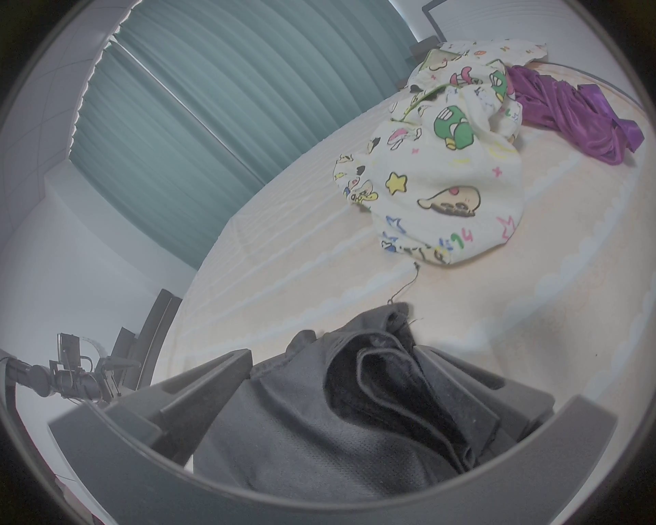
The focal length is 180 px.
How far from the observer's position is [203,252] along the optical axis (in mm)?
1917

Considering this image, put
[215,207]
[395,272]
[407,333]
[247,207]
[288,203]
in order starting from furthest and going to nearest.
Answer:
[215,207] > [247,207] > [288,203] > [395,272] > [407,333]

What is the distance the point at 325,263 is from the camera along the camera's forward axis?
224 mm

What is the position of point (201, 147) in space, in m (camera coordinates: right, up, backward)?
(-1.059, 0.965, -1.120)

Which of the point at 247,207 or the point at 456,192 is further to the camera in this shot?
the point at 247,207

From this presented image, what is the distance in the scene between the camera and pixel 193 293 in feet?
2.118

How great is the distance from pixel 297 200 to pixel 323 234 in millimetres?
225

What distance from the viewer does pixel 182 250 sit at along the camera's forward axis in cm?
185.1

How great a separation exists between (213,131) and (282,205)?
1292mm

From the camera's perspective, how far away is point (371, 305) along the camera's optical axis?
151 mm

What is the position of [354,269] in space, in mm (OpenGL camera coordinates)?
(29, -6, -189)

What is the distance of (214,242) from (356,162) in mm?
2062

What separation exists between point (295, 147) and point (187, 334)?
141.0 cm

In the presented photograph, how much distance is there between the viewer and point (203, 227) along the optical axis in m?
1.675

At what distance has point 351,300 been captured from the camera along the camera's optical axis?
16.8 cm

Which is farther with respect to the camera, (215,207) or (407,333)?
(215,207)

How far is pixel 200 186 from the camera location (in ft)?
4.458

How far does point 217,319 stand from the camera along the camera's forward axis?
1.104 ft

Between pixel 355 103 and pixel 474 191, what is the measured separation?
1449mm

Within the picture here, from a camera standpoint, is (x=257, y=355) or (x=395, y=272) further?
(x=257, y=355)

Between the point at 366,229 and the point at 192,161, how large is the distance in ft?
5.846

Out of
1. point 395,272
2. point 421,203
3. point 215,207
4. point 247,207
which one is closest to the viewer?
point 421,203

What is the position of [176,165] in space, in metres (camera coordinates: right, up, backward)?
(-1.373, 0.880, -1.167)
